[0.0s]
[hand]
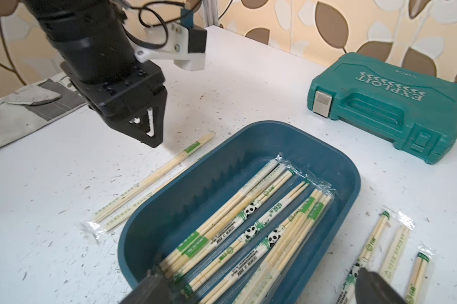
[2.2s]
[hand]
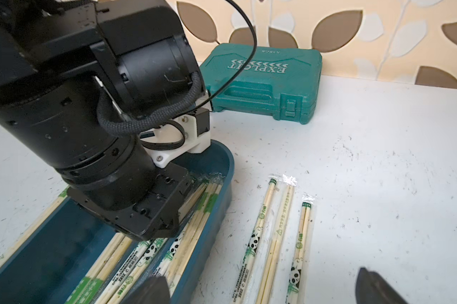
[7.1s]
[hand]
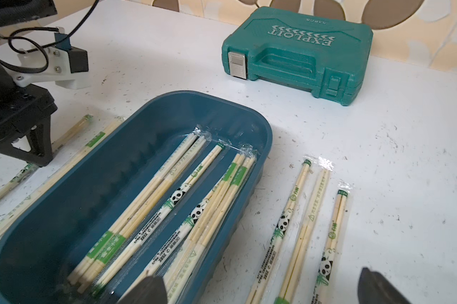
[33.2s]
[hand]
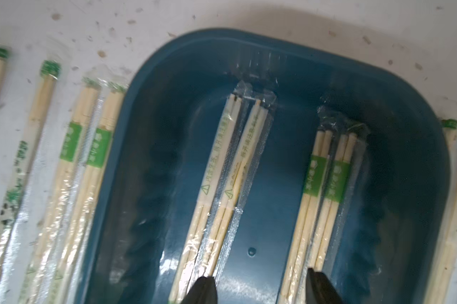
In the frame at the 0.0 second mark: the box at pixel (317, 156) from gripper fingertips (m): 0.25
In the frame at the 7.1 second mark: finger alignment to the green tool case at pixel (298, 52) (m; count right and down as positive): +0.07, -0.05
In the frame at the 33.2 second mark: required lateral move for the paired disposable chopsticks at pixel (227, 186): left
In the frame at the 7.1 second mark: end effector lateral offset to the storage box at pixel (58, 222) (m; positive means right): -0.19
